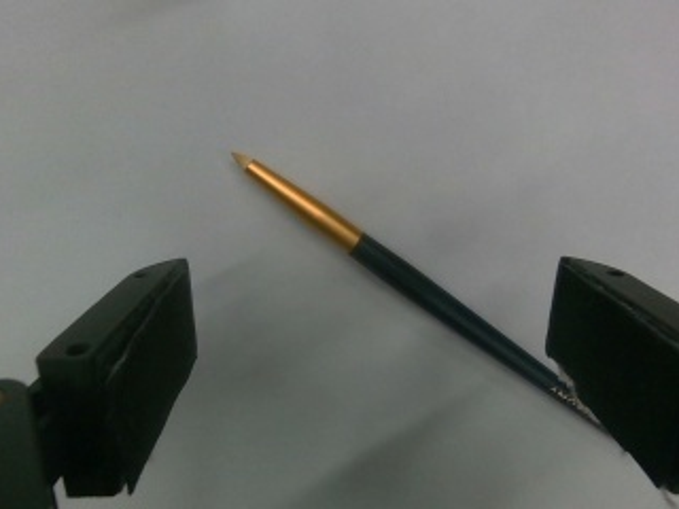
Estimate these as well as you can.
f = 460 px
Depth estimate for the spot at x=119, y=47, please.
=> 12.4 cm.
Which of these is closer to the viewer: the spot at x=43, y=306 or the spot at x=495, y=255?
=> The spot at x=43, y=306.
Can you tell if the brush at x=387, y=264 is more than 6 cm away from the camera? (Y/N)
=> Y.
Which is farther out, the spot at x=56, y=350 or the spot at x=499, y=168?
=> The spot at x=499, y=168.
